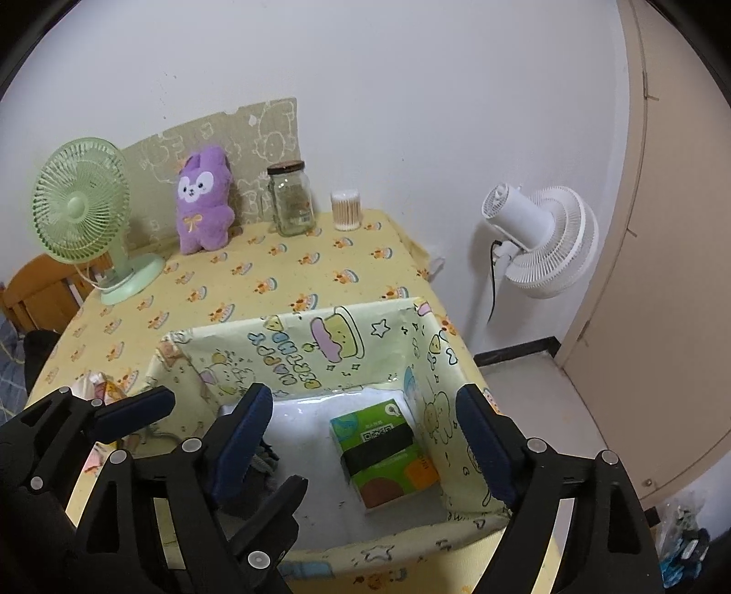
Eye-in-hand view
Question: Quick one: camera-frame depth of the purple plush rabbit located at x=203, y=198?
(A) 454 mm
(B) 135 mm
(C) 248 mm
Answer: (A) 454 mm

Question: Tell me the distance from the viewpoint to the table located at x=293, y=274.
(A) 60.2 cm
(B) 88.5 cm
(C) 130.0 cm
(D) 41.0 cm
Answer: (D) 41.0 cm

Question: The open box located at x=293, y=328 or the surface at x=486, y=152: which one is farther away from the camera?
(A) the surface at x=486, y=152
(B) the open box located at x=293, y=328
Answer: (A) the surface at x=486, y=152

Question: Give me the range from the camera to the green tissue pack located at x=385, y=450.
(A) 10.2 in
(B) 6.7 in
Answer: (B) 6.7 in

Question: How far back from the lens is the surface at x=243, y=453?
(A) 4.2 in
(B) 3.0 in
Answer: (B) 3.0 in

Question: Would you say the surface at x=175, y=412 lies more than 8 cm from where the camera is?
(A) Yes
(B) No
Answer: (A) Yes

